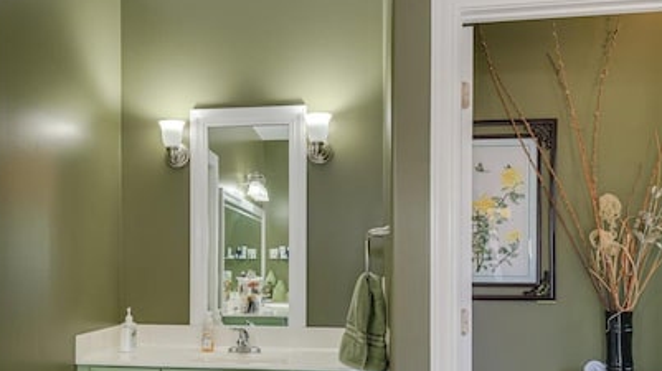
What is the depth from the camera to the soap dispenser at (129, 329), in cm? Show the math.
Edges: (130, 307), (127, 351)
Actual size across the line of sight ~ 22.4 cm
Size in pixels = sqrt((130 - 127)**2 + (351 - 307)**2) = 44 px
Focal length ~ 580 px
Distance from the camera = focal length * actual size / size in pixels = 580 * 22.4 / 44 = 295.3 cm
